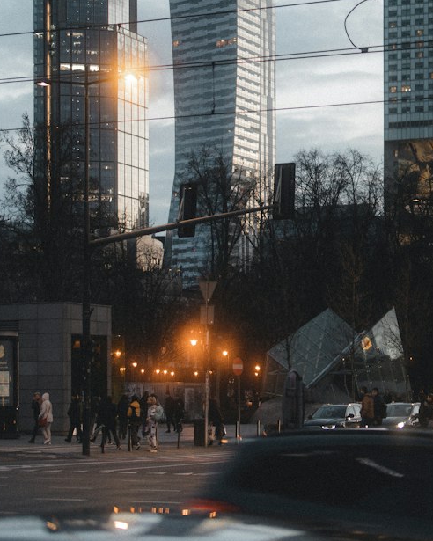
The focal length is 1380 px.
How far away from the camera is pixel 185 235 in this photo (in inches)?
1280

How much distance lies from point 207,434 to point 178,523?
40483mm

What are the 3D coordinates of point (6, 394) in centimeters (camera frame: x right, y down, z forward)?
(-699, 411, 4675)

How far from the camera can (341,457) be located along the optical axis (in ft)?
28.5

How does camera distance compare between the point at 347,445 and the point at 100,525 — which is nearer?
the point at 100,525

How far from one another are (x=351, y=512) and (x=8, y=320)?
1564 inches

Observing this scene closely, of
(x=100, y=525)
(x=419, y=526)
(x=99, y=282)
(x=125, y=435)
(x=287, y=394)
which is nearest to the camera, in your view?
(x=100, y=525)

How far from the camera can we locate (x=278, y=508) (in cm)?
871

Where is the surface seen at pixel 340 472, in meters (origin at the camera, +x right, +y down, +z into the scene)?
(0.77, 1.25, 8.66)

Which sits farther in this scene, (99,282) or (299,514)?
(99,282)

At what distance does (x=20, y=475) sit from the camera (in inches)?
1132

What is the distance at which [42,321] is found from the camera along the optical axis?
46685 millimetres

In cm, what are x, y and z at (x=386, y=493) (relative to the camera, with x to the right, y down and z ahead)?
(104, 135, 848)

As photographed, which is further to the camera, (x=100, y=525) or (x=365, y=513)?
(x=365, y=513)

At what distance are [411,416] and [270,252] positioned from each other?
108 ft

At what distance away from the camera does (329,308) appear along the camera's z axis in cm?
6482

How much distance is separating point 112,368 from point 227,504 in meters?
39.7

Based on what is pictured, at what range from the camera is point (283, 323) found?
67.0 m

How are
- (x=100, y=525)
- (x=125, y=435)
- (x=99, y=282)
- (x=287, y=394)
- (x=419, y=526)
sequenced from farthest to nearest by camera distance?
(x=99, y=282) > (x=125, y=435) > (x=287, y=394) > (x=419, y=526) > (x=100, y=525)

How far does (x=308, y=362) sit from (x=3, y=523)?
2227 inches

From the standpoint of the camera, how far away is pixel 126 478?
27107 mm

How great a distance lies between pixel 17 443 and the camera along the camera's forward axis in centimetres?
4289

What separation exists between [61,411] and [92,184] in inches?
898
